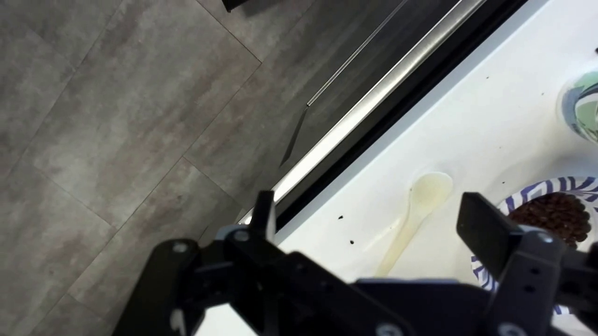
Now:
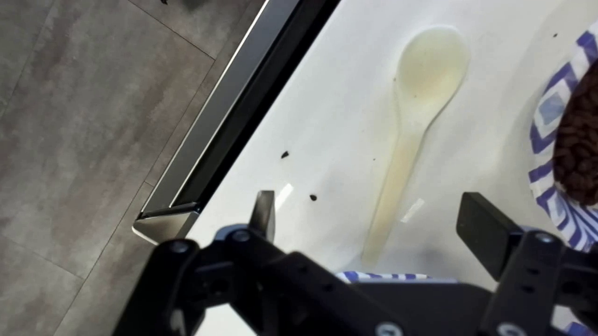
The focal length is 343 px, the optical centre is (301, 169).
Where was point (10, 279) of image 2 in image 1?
[54, 219]
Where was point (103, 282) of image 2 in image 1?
[133, 235]
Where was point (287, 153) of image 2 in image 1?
[342, 216]
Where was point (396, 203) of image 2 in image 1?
[398, 253]
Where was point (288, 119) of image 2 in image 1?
[346, 200]
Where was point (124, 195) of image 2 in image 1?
[163, 165]
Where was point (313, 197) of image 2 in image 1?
[351, 241]
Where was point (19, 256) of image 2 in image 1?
[65, 201]
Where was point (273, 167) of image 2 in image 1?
[332, 222]
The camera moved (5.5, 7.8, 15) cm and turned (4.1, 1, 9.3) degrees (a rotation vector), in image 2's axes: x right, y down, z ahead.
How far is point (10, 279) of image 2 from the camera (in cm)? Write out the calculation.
Match in image 1: (54, 219)
Lens distortion: small
With the camera's turn undone = (54, 219) rotated by (-4.1, -1, -9.3) degrees = (54, 286)
Parallax in x = 54 − 10 = 44 px
Pixels from centre = 54 − 301 = -247 px
Depth = (focal length × move right − pixels from centre × move ahead) ÷ parallax = (343 × 5.5 − (-247) × 15) ÷ 44 = (1886.5 − (-3705)) ÷ 44 = 5591.5 ÷ 44 = 127.1 cm
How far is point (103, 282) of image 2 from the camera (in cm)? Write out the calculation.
Match in image 1: (133, 235)
Lens distortion: small
With the camera's turn undone = (133, 235) rotated by (-4.1, -1, -9.3) degrees = (137, 289)
Parallax in x = 137 − 103 = 34 px
Pixels from centre = 137 − 301 = -164 px
Depth = (focal length × move right − pixels from centre × move ahead) ÷ parallax = (343 × 5.5 − (-164) × 15) ÷ 34 = (1886.5 − (-2460)) ÷ 34 = 4346.5 ÷ 34 = 127.8 cm
